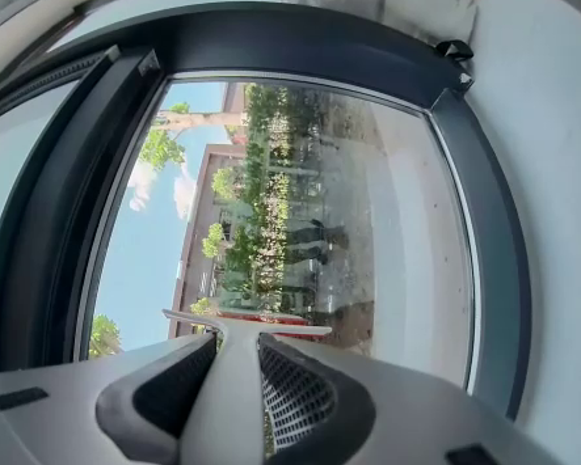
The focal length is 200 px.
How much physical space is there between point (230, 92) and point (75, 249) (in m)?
0.388

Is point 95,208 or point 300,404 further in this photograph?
point 95,208

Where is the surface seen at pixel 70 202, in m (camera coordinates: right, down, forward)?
(-0.273, -0.042, 0.151)

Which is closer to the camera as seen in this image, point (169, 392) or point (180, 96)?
point (169, 392)

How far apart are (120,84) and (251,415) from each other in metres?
0.382

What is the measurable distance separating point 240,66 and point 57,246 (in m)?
0.426

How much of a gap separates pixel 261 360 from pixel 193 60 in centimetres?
46.6

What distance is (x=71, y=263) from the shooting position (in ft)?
0.469

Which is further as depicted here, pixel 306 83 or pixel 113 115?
pixel 306 83

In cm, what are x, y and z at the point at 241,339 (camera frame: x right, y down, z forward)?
(-2.8, 6.9, 11.3)

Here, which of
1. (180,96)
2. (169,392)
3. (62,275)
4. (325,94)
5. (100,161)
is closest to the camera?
(169,392)

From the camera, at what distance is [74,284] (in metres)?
0.140

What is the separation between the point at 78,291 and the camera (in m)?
0.145

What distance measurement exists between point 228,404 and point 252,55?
18.04 inches

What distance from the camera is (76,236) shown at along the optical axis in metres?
0.153

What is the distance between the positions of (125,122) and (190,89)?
0.538ft

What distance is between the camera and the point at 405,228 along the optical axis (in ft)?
1.935

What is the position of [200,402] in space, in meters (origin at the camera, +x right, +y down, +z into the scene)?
(-0.035, 0.076, 0.064)

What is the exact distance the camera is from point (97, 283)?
7.04 inches

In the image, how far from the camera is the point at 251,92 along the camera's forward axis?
0.350 meters

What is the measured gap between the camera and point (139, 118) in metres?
0.237

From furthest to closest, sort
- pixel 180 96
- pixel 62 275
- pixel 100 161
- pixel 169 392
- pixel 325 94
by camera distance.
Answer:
pixel 325 94 > pixel 180 96 > pixel 100 161 > pixel 62 275 > pixel 169 392

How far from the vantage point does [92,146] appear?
0.572ft
